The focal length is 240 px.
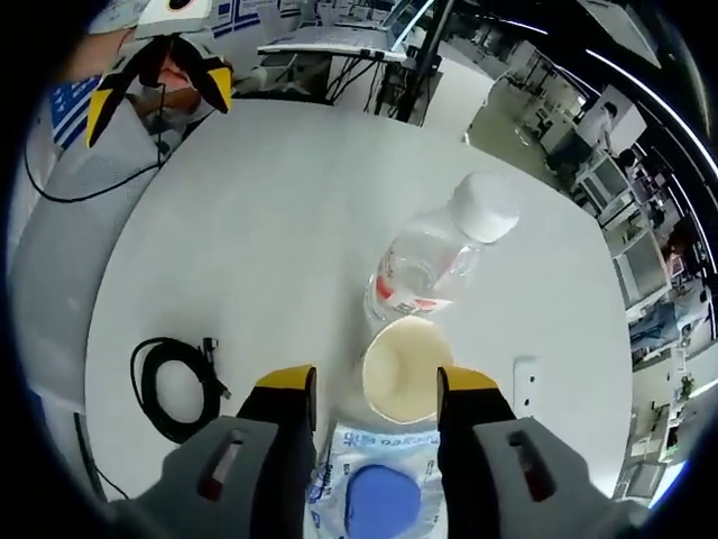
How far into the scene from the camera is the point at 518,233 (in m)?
0.356

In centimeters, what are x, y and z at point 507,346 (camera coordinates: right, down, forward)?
(17.2, 10.7, 25.1)

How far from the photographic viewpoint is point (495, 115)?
8.978 feet

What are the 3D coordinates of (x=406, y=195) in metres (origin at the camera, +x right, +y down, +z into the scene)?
(0.050, -0.092, 0.322)

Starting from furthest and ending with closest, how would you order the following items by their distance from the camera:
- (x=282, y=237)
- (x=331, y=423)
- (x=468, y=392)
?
(x=282, y=237) → (x=331, y=423) → (x=468, y=392)

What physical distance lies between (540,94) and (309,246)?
525.8 cm

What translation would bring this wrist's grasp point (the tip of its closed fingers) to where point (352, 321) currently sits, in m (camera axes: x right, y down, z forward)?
(-0.029, 0.003, 0.098)

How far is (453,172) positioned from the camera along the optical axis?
38.2 cm

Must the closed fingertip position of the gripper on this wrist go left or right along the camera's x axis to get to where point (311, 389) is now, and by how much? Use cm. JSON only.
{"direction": "left", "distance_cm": 3.6}

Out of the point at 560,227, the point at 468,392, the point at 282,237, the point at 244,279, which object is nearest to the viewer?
the point at 468,392

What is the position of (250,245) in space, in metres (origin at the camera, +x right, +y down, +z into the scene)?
(-0.132, -0.018, 0.235)

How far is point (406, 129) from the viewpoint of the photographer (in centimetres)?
41.5

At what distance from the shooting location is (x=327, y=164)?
31.6 centimetres

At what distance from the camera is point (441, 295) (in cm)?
13.0

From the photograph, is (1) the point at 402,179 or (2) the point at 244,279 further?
(1) the point at 402,179

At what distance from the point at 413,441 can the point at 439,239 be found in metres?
0.176

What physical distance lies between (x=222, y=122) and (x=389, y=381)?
48.9 centimetres

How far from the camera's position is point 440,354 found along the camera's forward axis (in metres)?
0.153

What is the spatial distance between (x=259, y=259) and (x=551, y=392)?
1.399 ft

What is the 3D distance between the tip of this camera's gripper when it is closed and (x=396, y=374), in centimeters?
9.2

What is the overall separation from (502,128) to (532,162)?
662mm

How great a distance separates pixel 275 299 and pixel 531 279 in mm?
360

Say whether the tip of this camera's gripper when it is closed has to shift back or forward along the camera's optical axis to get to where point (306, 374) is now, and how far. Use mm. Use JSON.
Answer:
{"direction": "back", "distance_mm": 33}

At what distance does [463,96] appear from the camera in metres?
1.344

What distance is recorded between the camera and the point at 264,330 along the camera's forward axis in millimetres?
200

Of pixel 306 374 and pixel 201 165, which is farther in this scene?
pixel 201 165
